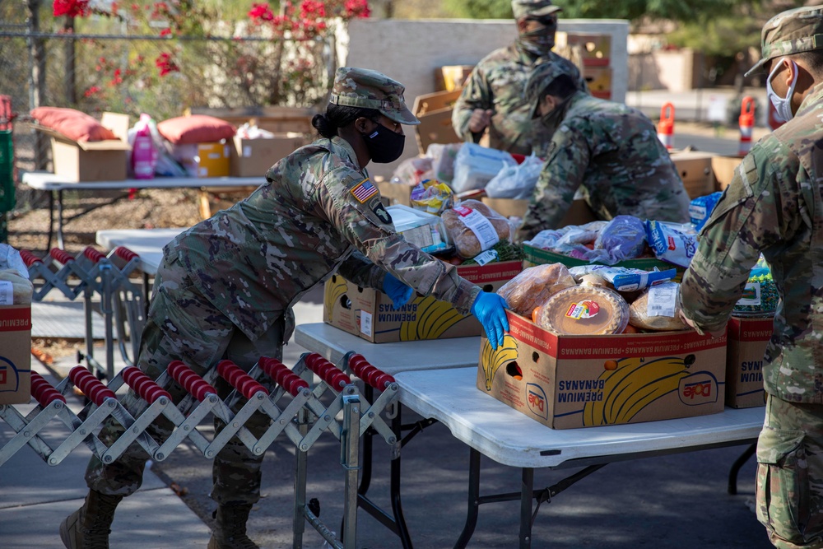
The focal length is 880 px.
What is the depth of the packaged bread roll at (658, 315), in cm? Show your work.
Edges: (629, 322), (686, 322)
Actual size ≈ 15.8 cm
Size in the image = 686 − 629 = 57 px
Distance from the camera = focal length × actual size ÷ size in the image = 880 × 15.8 ÷ 57 = 243.9 cm
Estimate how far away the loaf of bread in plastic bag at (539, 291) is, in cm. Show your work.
Edges: (508, 308), (566, 267)
Actual size ≈ 21.1 cm
Size in the image = √((566 − 508)² + (308 − 267)²) = 71 px
Distance from the camera = focal length × actual size ÷ size in the image = 880 × 21.1 ÷ 71 = 261.5 cm
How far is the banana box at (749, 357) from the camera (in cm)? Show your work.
Edges: (750, 318), (747, 407)
Actual size ≈ 26.4 cm
Size in the image = √((750 − 747)² + (407 − 318)²) = 89 px
Distance from the camera = focal length × actual size ÷ size in the image = 880 × 26.4 ÷ 89 = 261.0 cm
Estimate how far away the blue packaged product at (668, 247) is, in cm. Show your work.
Edges: (648, 243), (697, 243)
Actual size ≈ 17.5 cm
Size in the image = 697 − 648 = 49 px
Distance from the camera = focal length × actual size ÷ size in the image = 880 × 17.5 ÷ 49 = 314.3 cm
